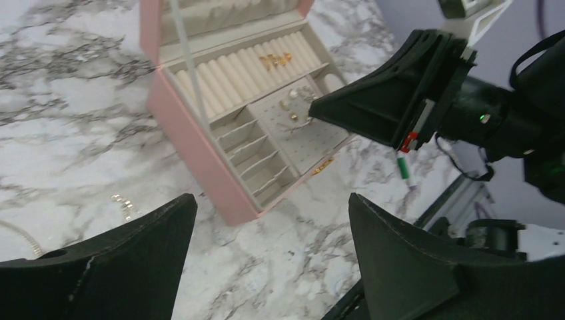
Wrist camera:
Operator: What is the separation between the fingertips and the pink rectangular jewellery box at (264, 65) (inches)?
Robot: The gap is 9.7 in.
Operator: What is the separation between the fingertips and the marble at (271, 268) (inches)?
Robot: The gap is 9.2 in.
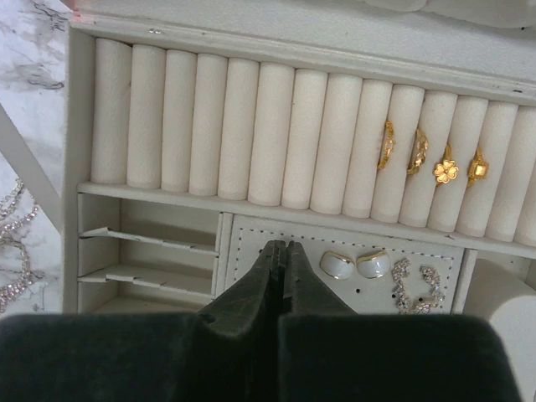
Operator: What is the separation between the fingertips and the marble at (10, 31) (inches)?
Robot: The gap is 8.3 in.
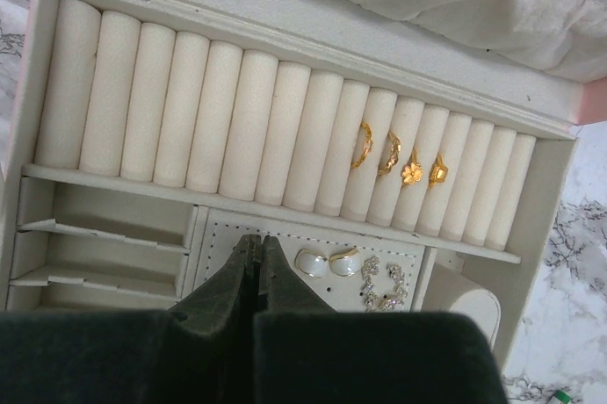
Operator: What is the separation between the fingertips and the marble at (577, 355) (inches)?
Robot: The gap is 13.0 in.
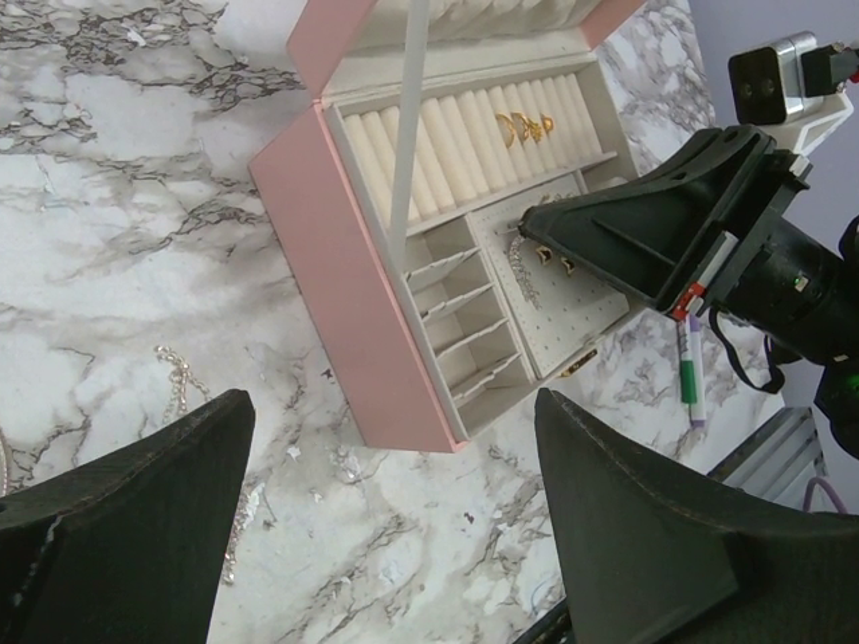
Operator: What is the separation between the fingertips and the marble at (61, 121) (inches)?
Robot: The gap is 8.7 in.
